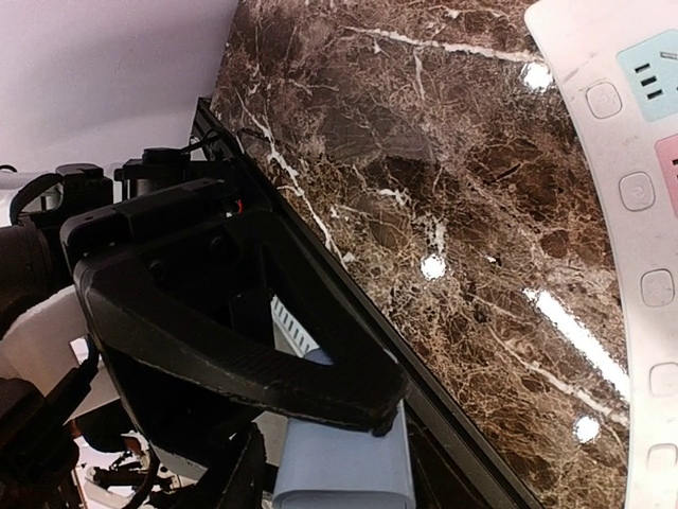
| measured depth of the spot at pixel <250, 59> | 40.2 centimetres. |
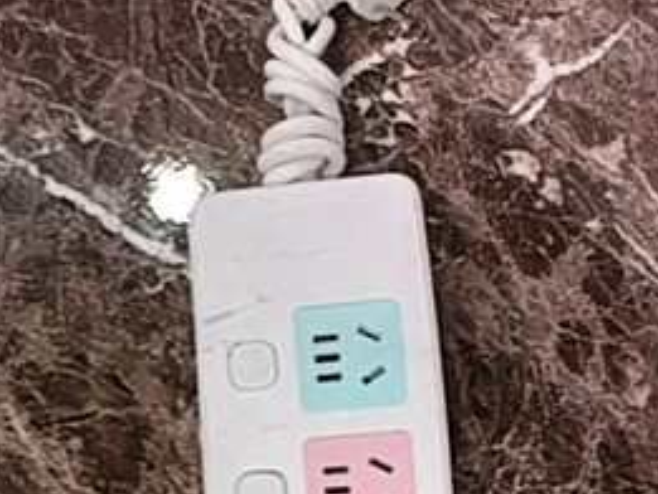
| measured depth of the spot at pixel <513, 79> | 33.3 centimetres. |
